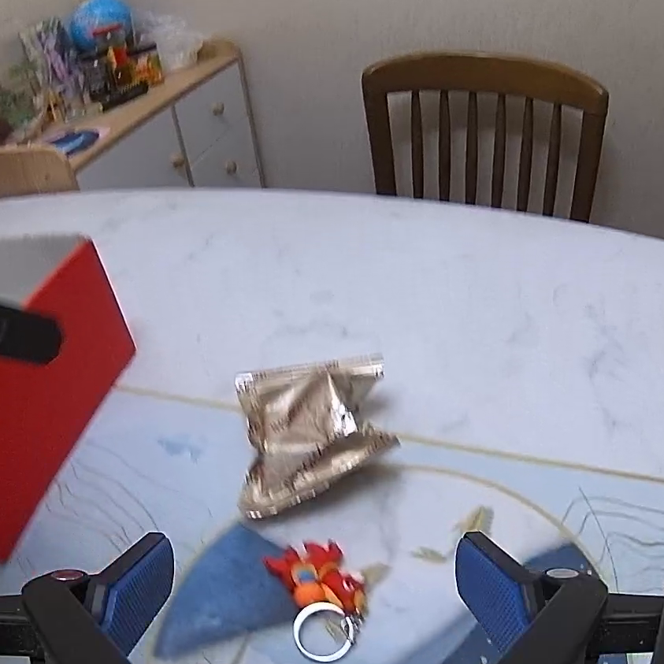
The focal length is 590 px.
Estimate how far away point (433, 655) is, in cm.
26.5
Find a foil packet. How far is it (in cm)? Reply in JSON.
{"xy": [306, 433], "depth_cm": 32.8}
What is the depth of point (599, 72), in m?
0.890
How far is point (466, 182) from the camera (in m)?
1.070
